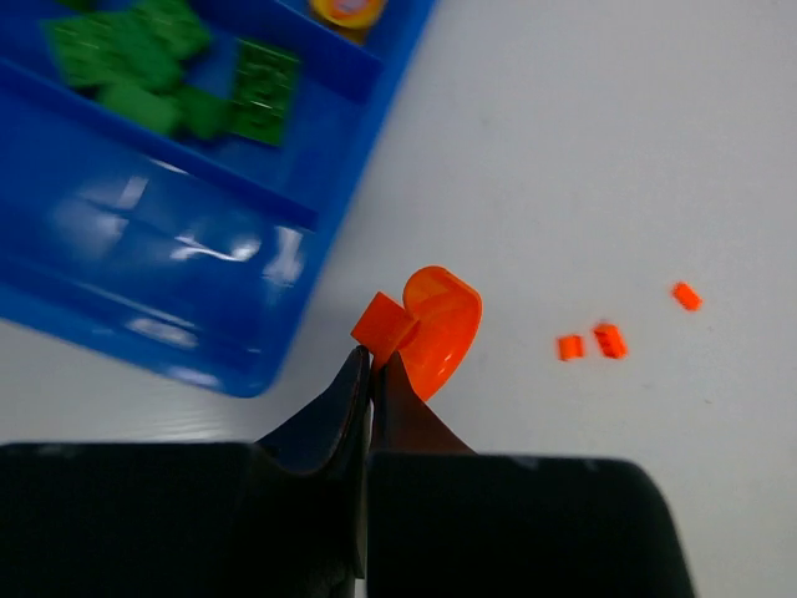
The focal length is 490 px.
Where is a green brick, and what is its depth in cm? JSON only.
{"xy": [156, 112], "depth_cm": 24.8}
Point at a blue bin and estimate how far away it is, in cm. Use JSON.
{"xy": [169, 256], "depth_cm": 27.5}
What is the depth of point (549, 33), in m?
0.345
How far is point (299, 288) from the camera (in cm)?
23.6
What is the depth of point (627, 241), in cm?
36.6
